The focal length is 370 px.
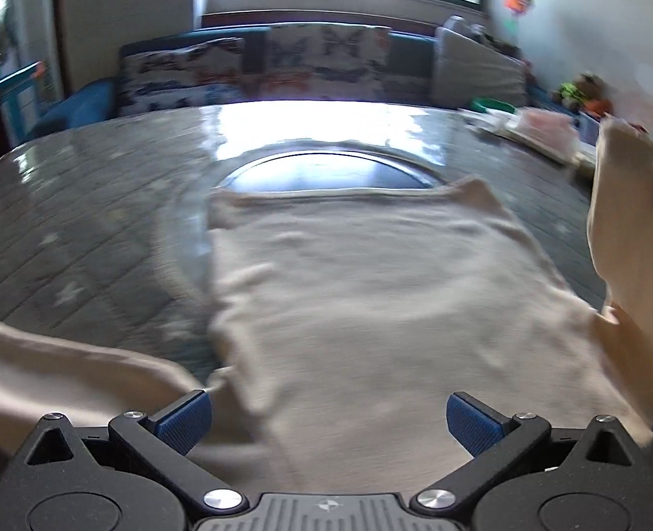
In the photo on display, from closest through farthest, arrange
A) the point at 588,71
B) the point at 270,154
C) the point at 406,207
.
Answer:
the point at 406,207 < the point at 270,154 < the point at 588,71

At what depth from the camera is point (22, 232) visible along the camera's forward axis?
29.5 cm

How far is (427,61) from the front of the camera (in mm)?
1772

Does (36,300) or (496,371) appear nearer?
(496,371)

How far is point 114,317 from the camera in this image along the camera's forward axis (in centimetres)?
22.2

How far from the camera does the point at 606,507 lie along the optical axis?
0.04m

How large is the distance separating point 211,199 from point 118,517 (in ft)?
0.98

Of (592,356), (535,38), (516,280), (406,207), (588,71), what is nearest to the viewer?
(592,356)

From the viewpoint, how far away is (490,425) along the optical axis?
0.10 metres

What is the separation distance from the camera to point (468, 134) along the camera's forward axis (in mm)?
545

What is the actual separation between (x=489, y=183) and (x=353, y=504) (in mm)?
435

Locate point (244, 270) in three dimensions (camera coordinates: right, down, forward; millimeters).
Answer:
(-58, 3, 257)

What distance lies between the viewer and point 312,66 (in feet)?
5.34

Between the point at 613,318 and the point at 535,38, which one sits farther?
the point at 535,38

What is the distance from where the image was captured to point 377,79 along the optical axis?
1710 mm

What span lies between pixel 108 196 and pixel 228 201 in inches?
5.96

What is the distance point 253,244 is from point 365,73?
1.72 metres

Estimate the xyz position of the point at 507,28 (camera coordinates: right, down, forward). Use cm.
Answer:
(130.2, -178.7, 203.1)

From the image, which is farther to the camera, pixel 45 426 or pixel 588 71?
pixel 588 71

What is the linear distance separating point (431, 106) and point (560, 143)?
4.840 feet

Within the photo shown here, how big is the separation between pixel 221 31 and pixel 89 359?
6.188ft

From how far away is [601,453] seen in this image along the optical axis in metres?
0.06

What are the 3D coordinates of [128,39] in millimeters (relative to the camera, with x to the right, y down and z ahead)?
(-1053, -1254, 1481)
